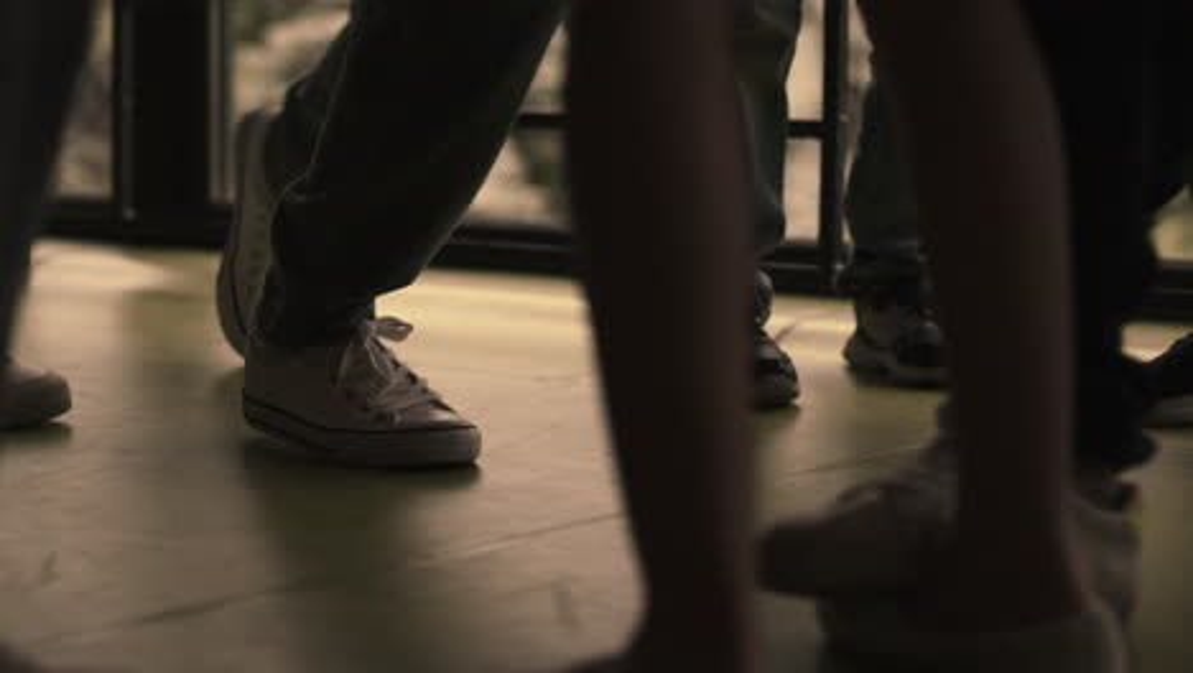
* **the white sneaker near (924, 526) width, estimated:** 0.1 metres
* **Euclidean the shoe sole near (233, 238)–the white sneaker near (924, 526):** 1.2 metres
